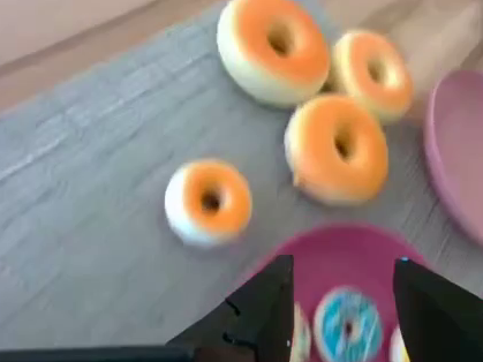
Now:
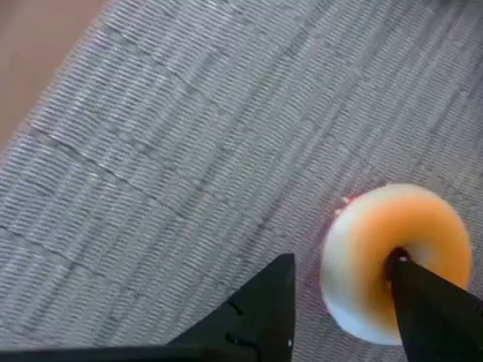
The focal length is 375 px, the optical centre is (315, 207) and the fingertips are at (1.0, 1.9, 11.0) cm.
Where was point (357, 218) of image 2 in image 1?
[182, 174]
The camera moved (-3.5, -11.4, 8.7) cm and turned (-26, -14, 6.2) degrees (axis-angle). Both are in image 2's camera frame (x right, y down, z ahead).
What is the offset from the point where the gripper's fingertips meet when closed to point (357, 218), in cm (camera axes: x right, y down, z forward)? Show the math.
Same point in image 1: (182, 174)
Lens distortion: small
With the camera's turn undone = (182, 174) rotated by (26, 14, -6.2) degrees = (255, 1)
Disparity in y = 1 - 218 = -217 px
Pixels from centre = 1 - 207 = -206 px
Depth = (focal length * move down - pixels from centre * move ahead) / disparity = (375 * (-11.4) - (-206) * 8.7) / (-217) = (-4275 - (-1792.2)) / (-217) = -2482.8 / (-217) = 11.4 cm
Right of the camera = (x - centre x) * depth / focal length = (357 - 315) * 11.4 / 375 = 1.3 cm
Down from the camera = (y - centre y) * depth / focal length = (218 - 207) * 11.4 / 375 = 0.3 cm
Offset = (right, down, depth) - fingertips = (1.3, 0.3, 11.4) - (1.0, 1.9, 11.0) = (0.3, -1.6, 0.4) cm
Would the fingertips close on that exact spot? maybe
